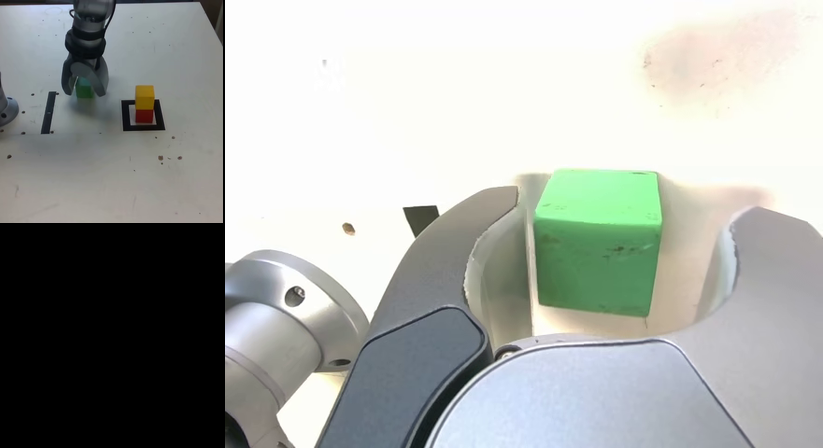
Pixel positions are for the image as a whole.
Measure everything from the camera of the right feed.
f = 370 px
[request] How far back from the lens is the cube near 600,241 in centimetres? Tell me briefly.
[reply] Its depth is about 10.4 cm.
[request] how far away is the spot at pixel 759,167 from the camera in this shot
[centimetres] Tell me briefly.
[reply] 11.7 cm, roughly.
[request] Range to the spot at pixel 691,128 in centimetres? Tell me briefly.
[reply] 11.6 cm.
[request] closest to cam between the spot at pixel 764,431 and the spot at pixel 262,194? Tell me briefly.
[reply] Looks like the spot at pixel 764,431.
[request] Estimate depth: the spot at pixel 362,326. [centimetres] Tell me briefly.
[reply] Approximately 21.5 cm.
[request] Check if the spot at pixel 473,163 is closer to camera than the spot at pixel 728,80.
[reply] no
